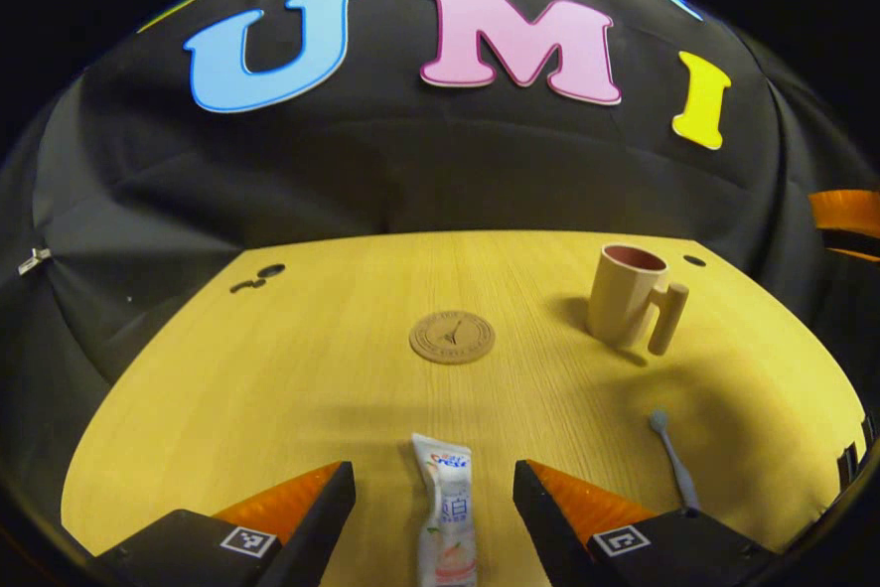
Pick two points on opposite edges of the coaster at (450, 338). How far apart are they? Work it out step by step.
True size: about 9.1 cm
Edges: (409, 337), (494, 337)
Size in the image = 494 - 409 = 85 px
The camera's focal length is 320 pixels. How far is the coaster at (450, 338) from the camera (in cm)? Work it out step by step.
Depth = focal length * true size / size in the image = 320 * 9.1 / 85 = 34.3 cm
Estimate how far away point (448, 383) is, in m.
0.29
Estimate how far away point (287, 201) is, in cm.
51.3
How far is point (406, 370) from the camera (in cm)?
30.2
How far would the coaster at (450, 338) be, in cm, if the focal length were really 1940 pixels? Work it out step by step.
Depth = focal length * true size / size in the image = 1940 * 9.1 / 85 = 207.7 cm
